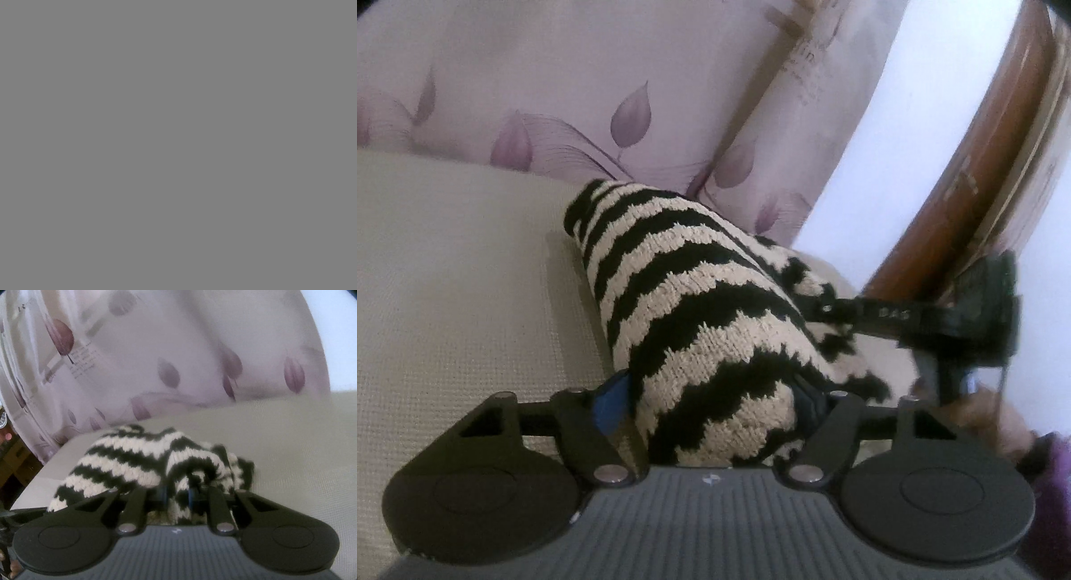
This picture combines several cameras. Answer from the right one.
From the viewpoint of this photo, the beige woven cushion at (455, 285) is 17 centimetres away.
Between the spot at pixel (932, 162) and the spot at pixel (438, 237), the lens is nearest to the spot at pixel (438, 237).
Between the spot at pixel (647, 495) and the spot at pixel (435, 229), the one closer to the camera is the spot at pixel (647, 495).
As for the spot at pixel (508, 224) and the spot at pixel (693, 60), the farther away is the spot at pixel (693, 60).
From where the picture was taken, the spot at pixel (603, 127) is about 36 centimetres away.
Between the beige woven cushion at (455, 285) and the spot at pixel (438, 237), the distance is 6 centimetres.
